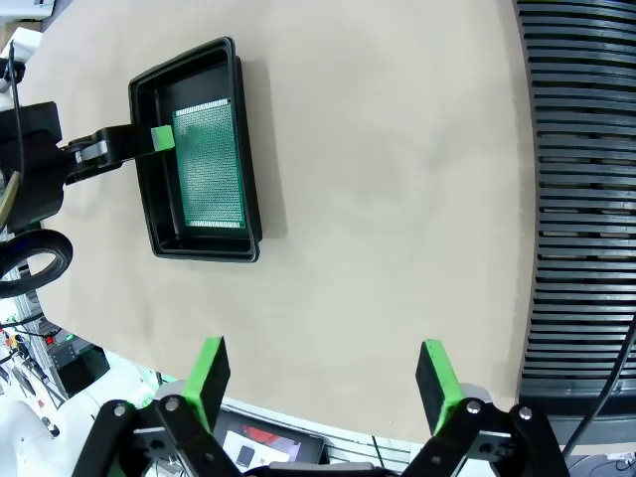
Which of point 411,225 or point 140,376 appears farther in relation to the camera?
point 140,376

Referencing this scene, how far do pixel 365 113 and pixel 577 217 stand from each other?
0.166 meters

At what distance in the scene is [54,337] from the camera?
5.065ft

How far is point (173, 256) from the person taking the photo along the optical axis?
13.35 inches

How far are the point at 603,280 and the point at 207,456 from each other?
0.250 m

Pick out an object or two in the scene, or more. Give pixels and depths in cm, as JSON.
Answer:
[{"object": "long black ribbed rack", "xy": [581, 199], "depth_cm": 18.1}, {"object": "green BCB", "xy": [210, 164], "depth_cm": 32.1}]

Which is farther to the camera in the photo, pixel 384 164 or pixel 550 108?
pixel 384 164

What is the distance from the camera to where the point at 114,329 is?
1.663ft

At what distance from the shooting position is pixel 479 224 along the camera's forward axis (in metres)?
0.236

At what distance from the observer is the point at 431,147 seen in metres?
0.235

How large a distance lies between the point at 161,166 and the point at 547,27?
14.17 inches

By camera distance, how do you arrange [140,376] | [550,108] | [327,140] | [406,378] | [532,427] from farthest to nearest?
[140,376], [406,378], [327,140], [550,108], [532,427]

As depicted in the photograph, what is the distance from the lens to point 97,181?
16.41 inches

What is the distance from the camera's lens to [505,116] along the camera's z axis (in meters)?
0.206

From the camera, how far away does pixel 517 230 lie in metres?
0.225

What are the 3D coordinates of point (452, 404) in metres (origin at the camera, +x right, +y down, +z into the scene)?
(0.042, 0.048, 0.097)

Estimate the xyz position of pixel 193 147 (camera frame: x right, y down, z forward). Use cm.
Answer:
(-12.1, -9.9, 32.4)

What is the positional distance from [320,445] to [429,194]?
0.498m
